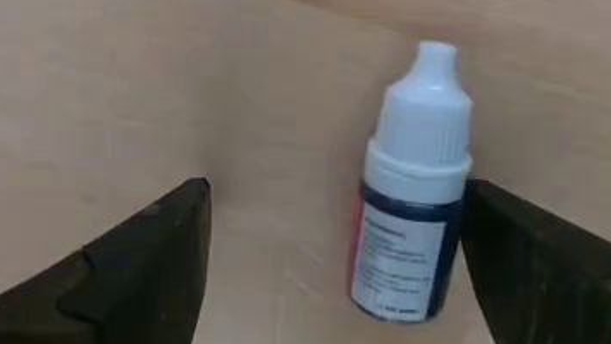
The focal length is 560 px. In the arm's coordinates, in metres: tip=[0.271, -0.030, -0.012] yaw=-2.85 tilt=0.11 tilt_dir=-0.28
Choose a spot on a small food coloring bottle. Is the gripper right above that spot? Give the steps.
Small food coloring bottle: at (408, 222)
Going straight down, the gripper lands at: (347, 200)
Error right in the picture ≈ 0.010 m
Error up in the picture ≈ 0.004 m
Picture right, in the arm's axes = (cos(yaw), sin(yaw)) = (cos(-2.85), sin(-2.85)) = (-0.958, -0.287)
Picture up, in the arm's axes = (-sin(yaw), cos(yaw)) = (0.287, -0.958)
Move = error right × picture right + error up × picture up = 0.010 × (-0.958, -0.287) + 0.004 × (0.287, -0.958) = (-0.008, -0.007) m
Target = tip + move = (0.271, -0.030) + (-0.008, -0.007) = (0.263, -0.037) m
Length of the move = √((-0.008)² + (-0.007)²) = 0.011 m
Lined up (within 0.02 m)? 0.011 < 0.02, so yes
